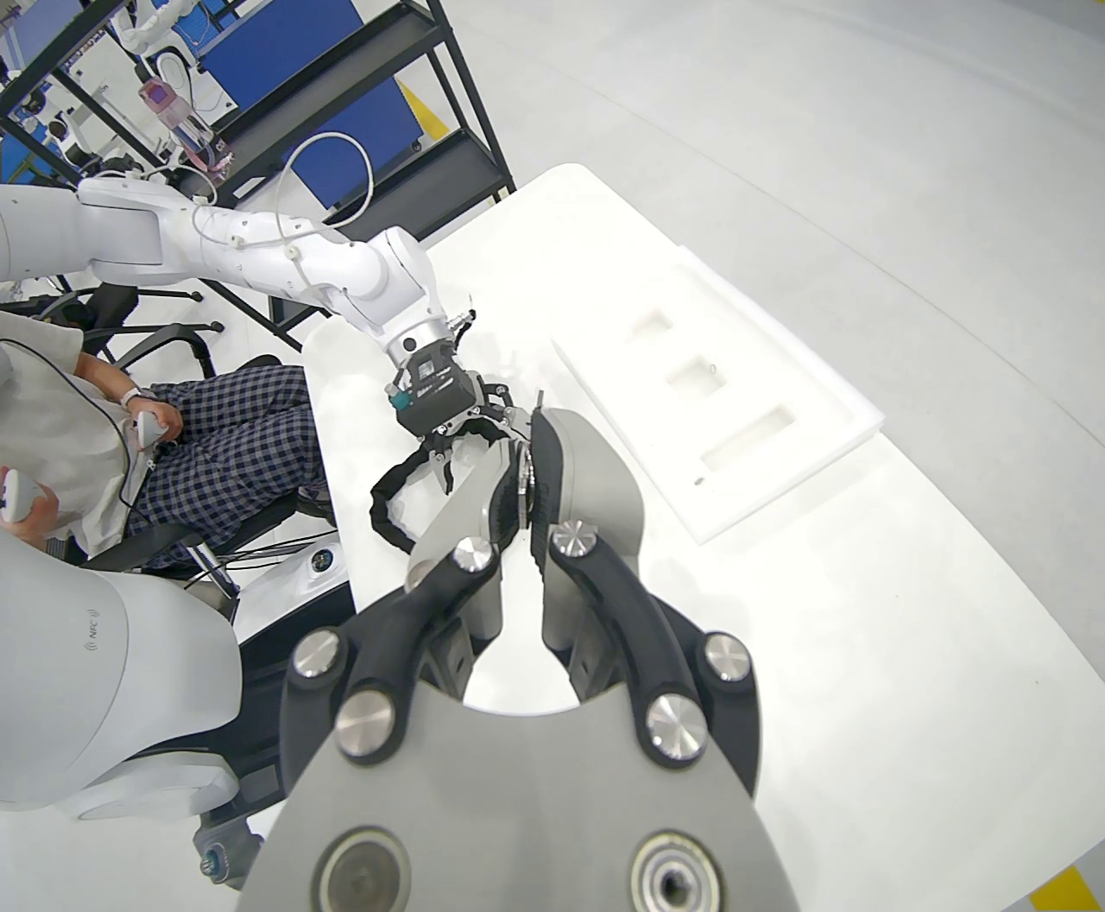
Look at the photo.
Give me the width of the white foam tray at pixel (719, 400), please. Around 8.2 inches.
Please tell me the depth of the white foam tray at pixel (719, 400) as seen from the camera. Around 16.8 inches.
